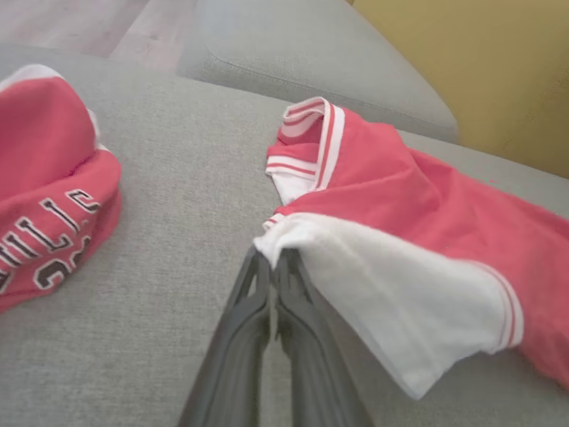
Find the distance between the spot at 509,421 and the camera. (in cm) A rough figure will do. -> 18 cm
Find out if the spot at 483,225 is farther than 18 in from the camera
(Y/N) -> N
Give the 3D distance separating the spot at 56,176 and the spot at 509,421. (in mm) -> 273 mm
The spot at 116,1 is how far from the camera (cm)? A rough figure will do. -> 152 cm
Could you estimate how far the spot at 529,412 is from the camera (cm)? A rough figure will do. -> 19 cm
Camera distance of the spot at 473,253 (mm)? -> 203 mm
